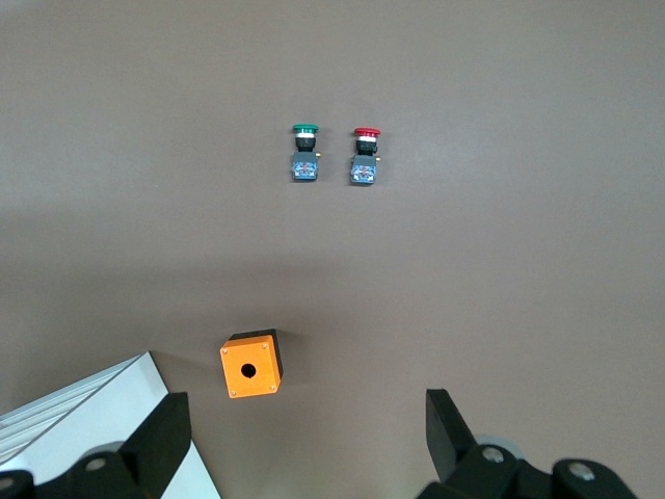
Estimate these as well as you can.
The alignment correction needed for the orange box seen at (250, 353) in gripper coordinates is 0.107 m to the left and 0.137 m down.
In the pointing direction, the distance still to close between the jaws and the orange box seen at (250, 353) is 0.406 m.
